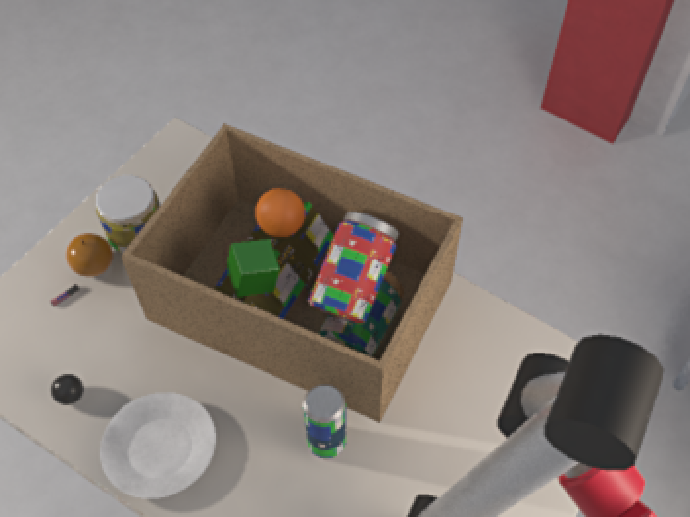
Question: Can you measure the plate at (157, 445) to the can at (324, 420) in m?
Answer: Looks like 0.26 metres.

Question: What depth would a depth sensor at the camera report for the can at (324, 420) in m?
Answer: Approximately 1.10 metres.

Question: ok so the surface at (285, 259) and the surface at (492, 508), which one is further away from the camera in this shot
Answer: The surface at (285, 259) is more distant.

